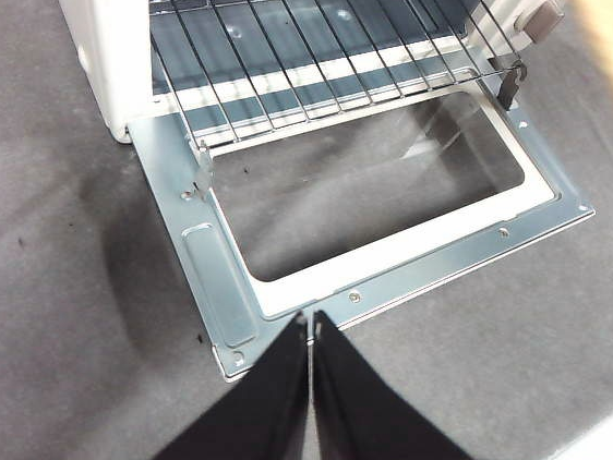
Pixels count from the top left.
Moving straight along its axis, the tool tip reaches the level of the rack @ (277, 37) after 28.3 cm.
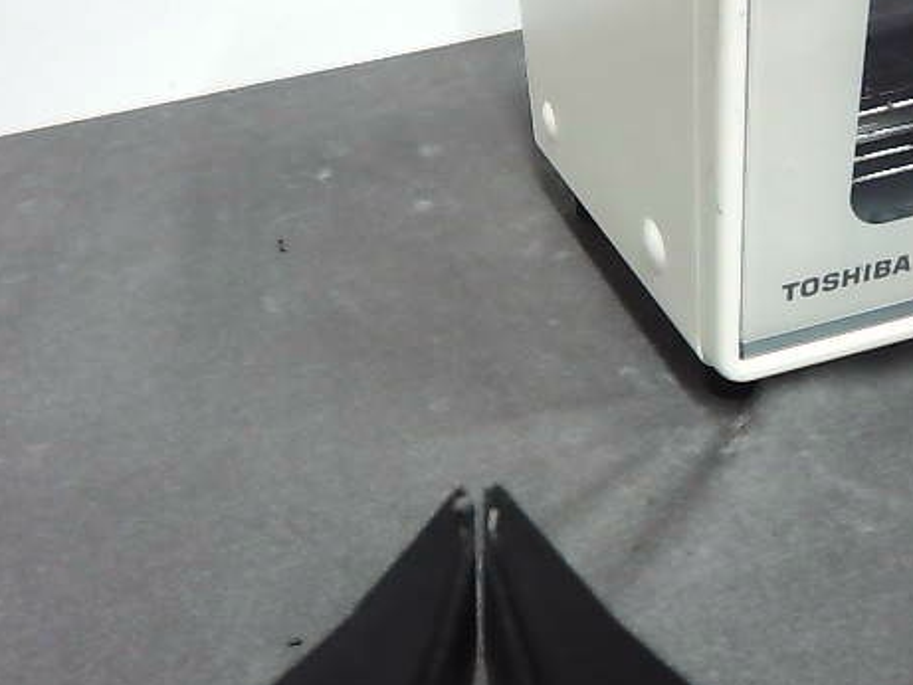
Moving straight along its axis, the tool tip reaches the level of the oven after 12.1 cm.
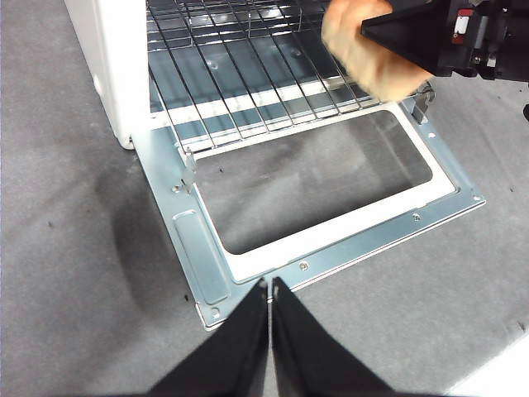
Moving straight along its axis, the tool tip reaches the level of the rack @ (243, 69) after 28.7 cm.
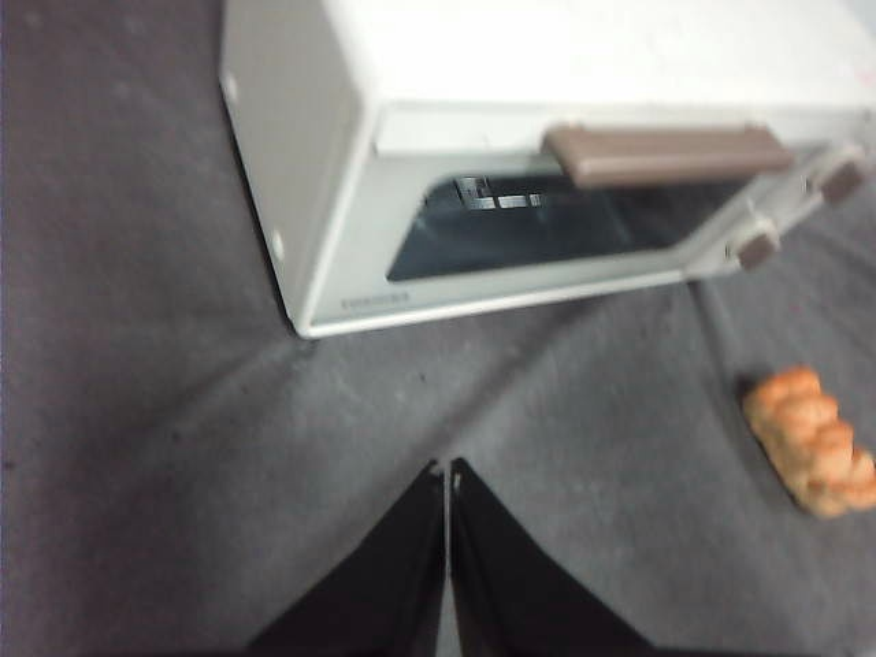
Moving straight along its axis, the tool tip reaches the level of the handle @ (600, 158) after 14.1 cm.
